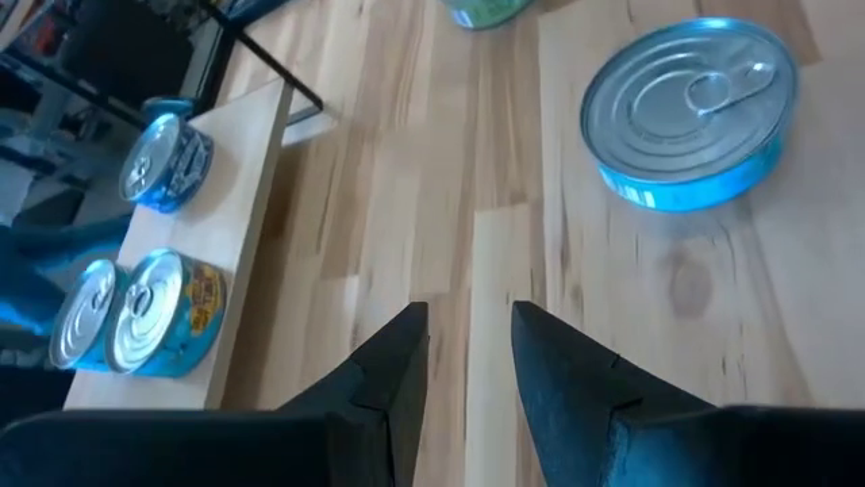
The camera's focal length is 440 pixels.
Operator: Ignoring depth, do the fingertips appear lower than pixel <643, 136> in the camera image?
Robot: yes
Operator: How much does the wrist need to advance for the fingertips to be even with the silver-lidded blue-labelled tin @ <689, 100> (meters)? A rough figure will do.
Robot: 0.11
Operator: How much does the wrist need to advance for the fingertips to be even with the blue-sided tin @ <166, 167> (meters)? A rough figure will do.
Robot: 0.26
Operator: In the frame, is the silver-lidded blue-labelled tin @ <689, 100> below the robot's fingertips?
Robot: no
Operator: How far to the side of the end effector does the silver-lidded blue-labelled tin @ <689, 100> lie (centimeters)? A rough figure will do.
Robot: right: 10
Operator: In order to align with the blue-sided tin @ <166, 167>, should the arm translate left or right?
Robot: left
